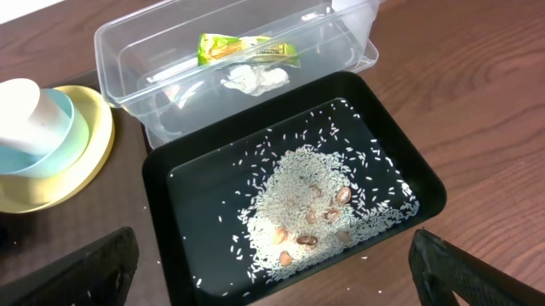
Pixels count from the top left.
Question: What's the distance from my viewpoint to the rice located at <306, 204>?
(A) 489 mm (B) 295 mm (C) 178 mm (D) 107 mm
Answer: (B) 295 mm

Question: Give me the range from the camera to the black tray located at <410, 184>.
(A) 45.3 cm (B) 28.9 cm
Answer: (B) 28.9 cm

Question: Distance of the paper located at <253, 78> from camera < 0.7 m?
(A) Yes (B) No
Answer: (A) Yes

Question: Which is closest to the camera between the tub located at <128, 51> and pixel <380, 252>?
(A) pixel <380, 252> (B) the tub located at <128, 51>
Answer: (A) pixel <380, 252>

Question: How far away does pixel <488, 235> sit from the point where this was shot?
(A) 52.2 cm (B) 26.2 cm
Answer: (B) 26.2 cm

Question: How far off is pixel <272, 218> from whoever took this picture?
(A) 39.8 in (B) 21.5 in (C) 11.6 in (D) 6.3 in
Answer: (C) 11.6 in

